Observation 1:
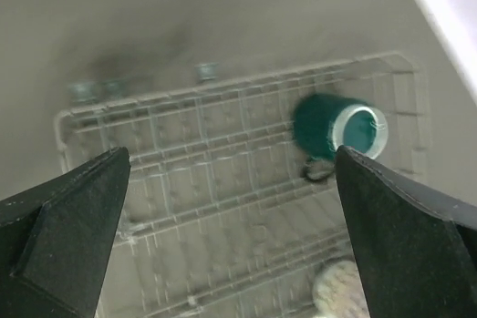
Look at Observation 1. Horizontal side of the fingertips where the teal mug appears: right
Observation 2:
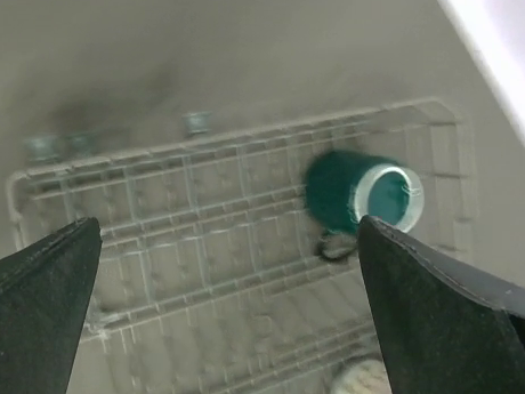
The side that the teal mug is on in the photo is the right.
